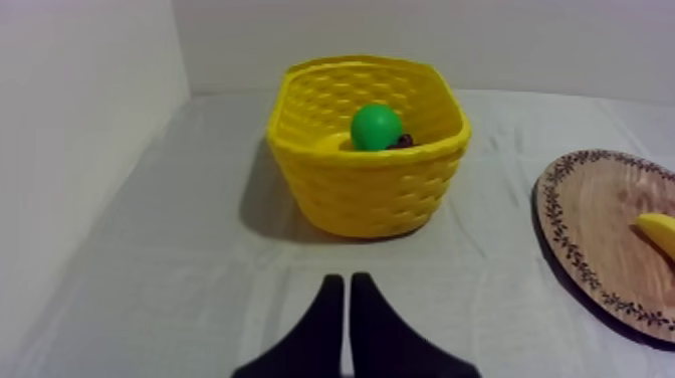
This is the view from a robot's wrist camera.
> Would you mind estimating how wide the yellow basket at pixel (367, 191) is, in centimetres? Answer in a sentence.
The true width of the yellow basket at pixel (367, 191) is 16.7 centimetres.
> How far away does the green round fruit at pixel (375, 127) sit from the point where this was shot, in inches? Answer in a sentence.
The distance between the lens and the green round fruit at pixel (375, 127) is 17.1 inches.
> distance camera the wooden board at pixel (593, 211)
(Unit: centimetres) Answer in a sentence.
The estimated depth of the wooden board at pixel (593, 211) from the camera is 37.6 centimetres.
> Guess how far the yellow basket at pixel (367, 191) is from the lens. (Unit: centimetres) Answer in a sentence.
The range from the camera to the yellow basket at pixel (367, 191) is 32.1 centimetres.
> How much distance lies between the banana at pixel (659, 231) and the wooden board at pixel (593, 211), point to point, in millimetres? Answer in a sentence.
A string stretched from the banana at pixel (659, 231) to the wooden board at pixel (593, 211) would measure 88 millimetres.
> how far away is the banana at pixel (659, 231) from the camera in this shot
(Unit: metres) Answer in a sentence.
The camera sees the banana at pixel (659, 231) at a depth of 0.318 metres.
